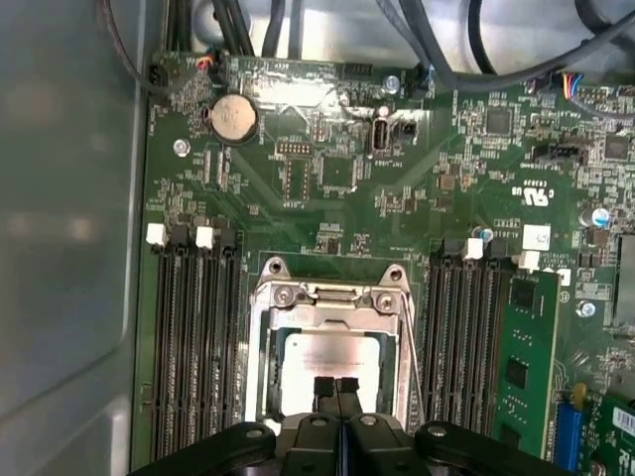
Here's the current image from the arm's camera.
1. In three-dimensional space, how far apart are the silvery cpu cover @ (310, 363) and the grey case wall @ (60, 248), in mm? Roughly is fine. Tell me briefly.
~108 millimeters
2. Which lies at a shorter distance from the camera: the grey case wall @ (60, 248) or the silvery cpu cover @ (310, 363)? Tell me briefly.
The grey case wall is nearer the lens.
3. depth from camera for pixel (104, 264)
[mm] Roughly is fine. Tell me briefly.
Roughly 155 millimeters from the viewpoint.
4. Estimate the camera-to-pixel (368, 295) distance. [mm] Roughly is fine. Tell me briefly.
The camera is 180 millimeters from pixel (368, 295).
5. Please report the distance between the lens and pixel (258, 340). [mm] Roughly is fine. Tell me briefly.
I'd say 181 millimeters.
